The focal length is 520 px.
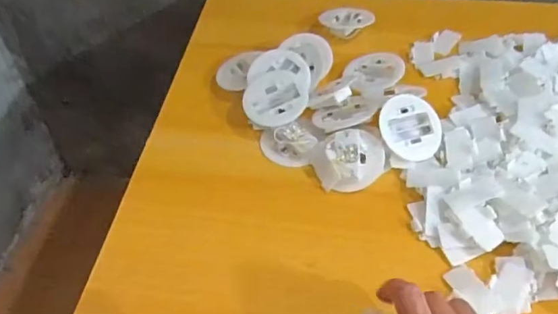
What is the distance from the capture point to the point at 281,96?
0.545 m

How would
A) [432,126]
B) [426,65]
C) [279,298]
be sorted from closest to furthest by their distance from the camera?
[279,298] < [432,126] < [426,65]

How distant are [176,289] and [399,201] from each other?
0.214 meters

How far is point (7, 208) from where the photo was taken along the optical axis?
1.011 metres

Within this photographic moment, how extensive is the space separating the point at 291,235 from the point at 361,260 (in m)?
0.068

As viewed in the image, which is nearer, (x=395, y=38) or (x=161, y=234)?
(x=161, y=234)

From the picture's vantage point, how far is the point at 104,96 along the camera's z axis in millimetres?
973

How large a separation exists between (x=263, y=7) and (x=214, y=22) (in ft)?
0.248

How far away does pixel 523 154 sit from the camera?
1.611ft

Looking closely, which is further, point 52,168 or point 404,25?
point 52,168

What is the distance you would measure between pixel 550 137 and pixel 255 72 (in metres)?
0.300

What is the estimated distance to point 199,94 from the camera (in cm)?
58.9

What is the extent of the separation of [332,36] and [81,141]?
645 mm

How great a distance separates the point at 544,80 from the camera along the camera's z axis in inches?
21.60

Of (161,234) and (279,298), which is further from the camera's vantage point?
(161,234)

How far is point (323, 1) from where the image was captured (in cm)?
74.3

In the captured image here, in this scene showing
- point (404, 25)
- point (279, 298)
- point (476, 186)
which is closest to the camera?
point (279, 298)

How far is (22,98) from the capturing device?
998 mm

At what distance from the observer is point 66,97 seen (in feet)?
3.280

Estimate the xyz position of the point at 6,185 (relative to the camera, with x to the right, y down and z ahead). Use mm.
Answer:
(-523, 54, 1002)

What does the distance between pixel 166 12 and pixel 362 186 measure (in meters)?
0.557

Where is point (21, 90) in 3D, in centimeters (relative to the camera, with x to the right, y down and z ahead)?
(-48.7, -12.6, 98.7)

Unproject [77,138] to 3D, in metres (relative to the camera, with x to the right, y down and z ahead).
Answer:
(-0.412, -0.039, 1.068)
